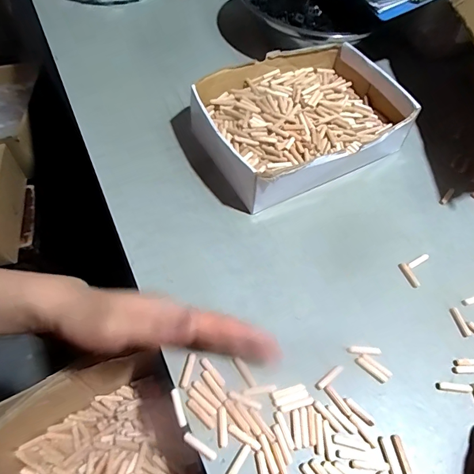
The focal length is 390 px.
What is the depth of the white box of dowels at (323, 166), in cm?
49.3
